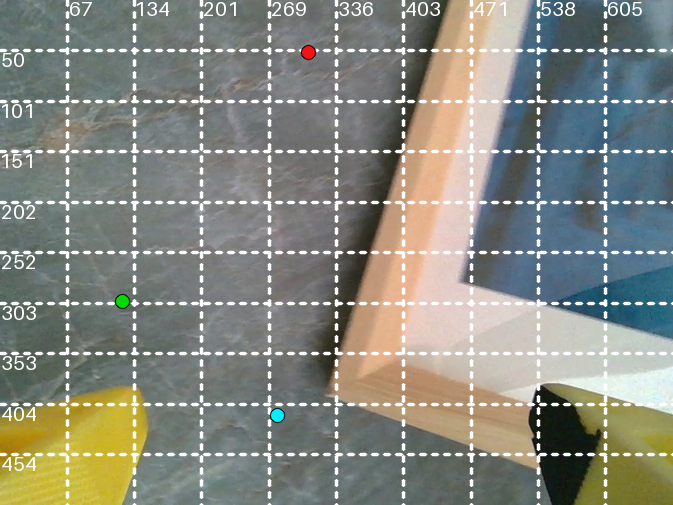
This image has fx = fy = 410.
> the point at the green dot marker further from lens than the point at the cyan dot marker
No.
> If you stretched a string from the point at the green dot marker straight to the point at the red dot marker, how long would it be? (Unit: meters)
Roughly 0.139 m in a straight line.
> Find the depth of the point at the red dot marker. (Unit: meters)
Roughly 0.196 m from the viewpoint.
